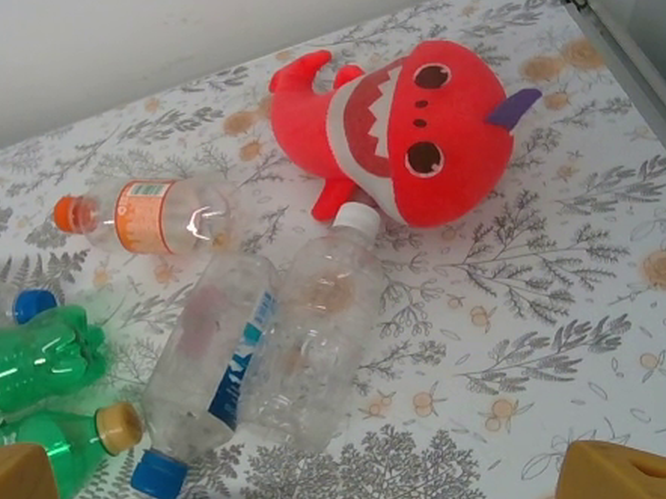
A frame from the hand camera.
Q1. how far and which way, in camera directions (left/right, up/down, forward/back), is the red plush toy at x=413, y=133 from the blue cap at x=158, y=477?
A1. 15.4 centimeters to the right; 20.7 centimeters up; 2.6 centimeters forward

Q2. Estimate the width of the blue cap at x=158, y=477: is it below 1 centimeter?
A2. no

